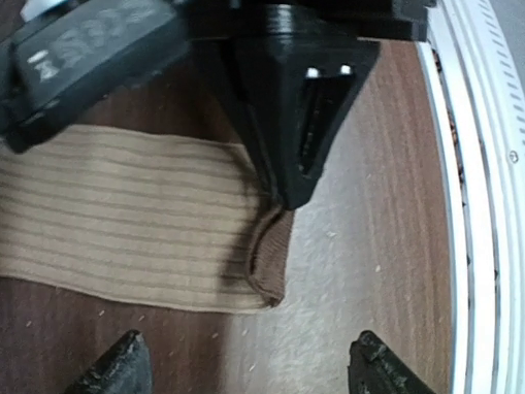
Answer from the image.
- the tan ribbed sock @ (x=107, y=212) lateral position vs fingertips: Left 64 mm
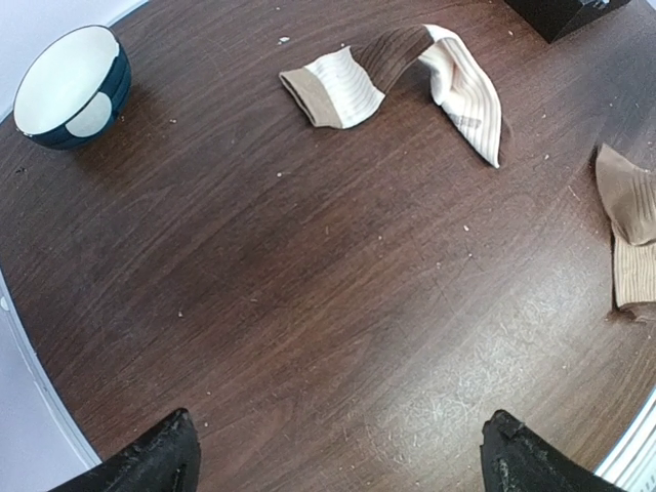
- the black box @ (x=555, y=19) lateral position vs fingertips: Right 243 mm
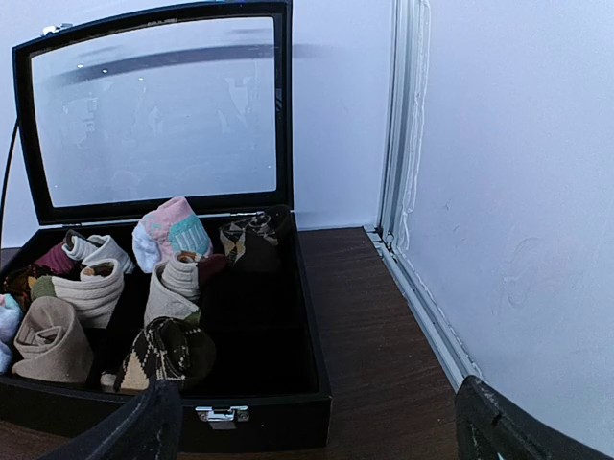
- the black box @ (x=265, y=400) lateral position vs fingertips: Left 28 mm
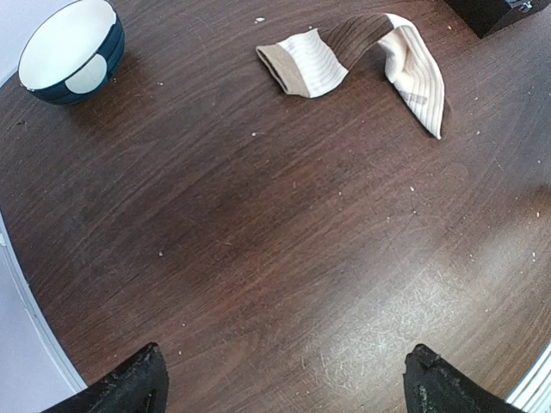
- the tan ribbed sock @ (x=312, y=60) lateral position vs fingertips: Right 25 mm
